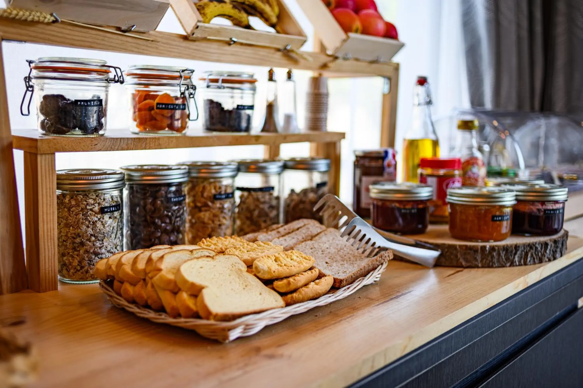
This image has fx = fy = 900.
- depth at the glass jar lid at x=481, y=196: 1.29 metres.
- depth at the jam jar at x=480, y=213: 1.30 metres.
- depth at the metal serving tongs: 1.22 metres.
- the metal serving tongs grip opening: 0.04 metres.
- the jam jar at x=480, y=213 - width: 0.09 metres.
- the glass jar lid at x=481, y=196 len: 0.10 metres.
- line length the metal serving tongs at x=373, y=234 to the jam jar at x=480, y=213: 0.18 metres.
